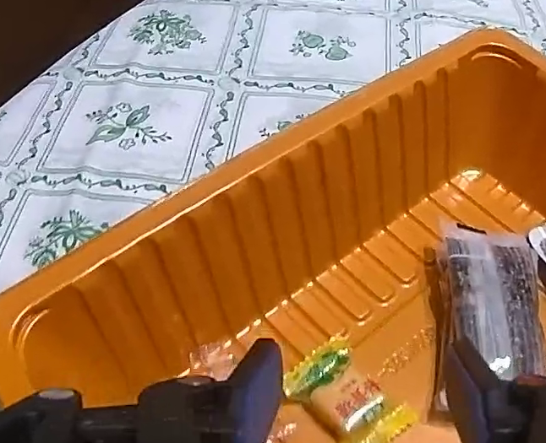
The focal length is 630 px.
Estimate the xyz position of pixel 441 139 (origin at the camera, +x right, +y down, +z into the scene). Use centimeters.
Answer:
(8.0, -3.9, 29.1)

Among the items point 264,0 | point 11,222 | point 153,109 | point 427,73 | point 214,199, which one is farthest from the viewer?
point 264,0

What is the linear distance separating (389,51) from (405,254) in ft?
0.517

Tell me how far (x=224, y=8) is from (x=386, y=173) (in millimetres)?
198

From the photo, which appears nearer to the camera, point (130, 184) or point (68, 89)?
point (130, 184)

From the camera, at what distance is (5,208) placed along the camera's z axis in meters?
0.300

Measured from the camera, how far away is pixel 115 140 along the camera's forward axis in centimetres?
33.0

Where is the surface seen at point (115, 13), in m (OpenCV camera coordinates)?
(-0.467, -0.591, 1.712)

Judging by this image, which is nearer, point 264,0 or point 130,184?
point 130,184

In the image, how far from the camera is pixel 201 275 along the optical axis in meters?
0.231

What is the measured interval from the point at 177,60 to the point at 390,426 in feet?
0.830

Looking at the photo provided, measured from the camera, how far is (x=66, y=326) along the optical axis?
0.202 metres

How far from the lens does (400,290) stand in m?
0.270

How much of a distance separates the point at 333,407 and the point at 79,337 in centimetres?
9.4

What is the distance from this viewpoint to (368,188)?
0.270 meters

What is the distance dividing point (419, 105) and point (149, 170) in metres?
0.138

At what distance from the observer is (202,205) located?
218 mm

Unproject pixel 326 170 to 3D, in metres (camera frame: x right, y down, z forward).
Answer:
(0.021, -0.021, 0.249)

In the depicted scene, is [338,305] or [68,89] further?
[68,89]

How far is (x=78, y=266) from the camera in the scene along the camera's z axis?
20.2cm

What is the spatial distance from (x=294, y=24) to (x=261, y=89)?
0.070 m

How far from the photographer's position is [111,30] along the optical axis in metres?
0.398

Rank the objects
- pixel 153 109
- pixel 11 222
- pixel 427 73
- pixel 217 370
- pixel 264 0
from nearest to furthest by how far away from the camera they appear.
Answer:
1. pixel 217 370
2. pixel 427 73
3. pixel 11 222
4. pixel 153 109
5. pixel 264 0
